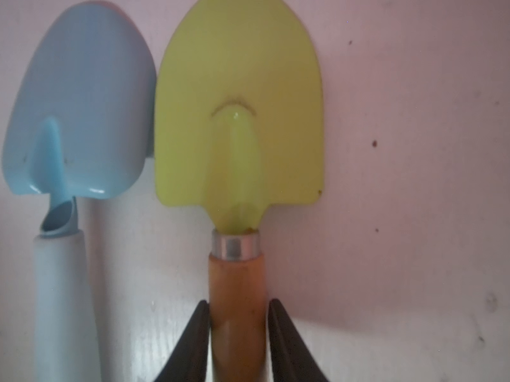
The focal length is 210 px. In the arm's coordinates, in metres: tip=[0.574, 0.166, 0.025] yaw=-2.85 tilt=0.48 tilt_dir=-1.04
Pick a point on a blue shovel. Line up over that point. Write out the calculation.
Blue shovel: at (80, 99)
Where the gripper would land: (240, 312)
Offset right in the picture ≈ -0.064 m
Offset up in the picture ≈ 0.085 m
Picture right, in the arm's axes = (cos(yaw), sin(yaw)) = (cos(-2.85), sin(-2.85)) = (-0.958, -0.287)
Picture up, in the arm's axes = (-sin(yaw), cos(yaw)) = (0.287, -0.958)
Move = offset right × picture right + offset up × picture up = -0.064 × (-0.958, -0.287) + 0.085 × (0.287, -0.958) = (0.086, -0.063) m
Target = tip + move = (0.574, 0.166) + (0.086, -0.063) = (0.660, 0.103) m
Distance to move = √(0.086² + (-0.063)²) = 0.107 m
Lined up before the move (within 0.02 m)? 0.107 ≥ 0.02, so no
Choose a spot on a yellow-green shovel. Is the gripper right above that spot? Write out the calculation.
Yellow-green shovel: at (237, 132)
Where the gripper would land: (240, 312)
Offset right in the picture ≈ 0.000 m
Offset up in the picture ≈ 0.071 m
Picture right, in the arm's axes = (cos(yaw), sin(yaw)) = (cos(-2.85), sin(-2.85)) = (-0.958, -0.287)
Picture up, in the arm's axes = (-sin(yaw), cos(yaw)) = (0.287, -0.958)
Move = offset right × picture right + offset up × picture up = 0.000 × (-0.958, -0.287) + 0.071 × (0.287, -0.958) = (0.020, -0.068) m
Target = tip + move = (0.574, 0.166) + (0.020, -0.068) = (0.594, 0.098) m
Distance to move = √(0.020² + (-0.068)²) = 0.071 m
Lined up (within 0.02 m)? 0.071 ≥ 0.02, so no
